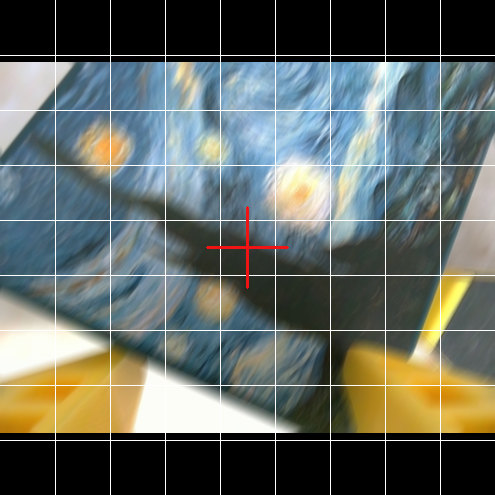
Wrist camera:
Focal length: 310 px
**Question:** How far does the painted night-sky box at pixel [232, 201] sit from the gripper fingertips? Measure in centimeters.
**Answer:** approx. 4.9 centimeters

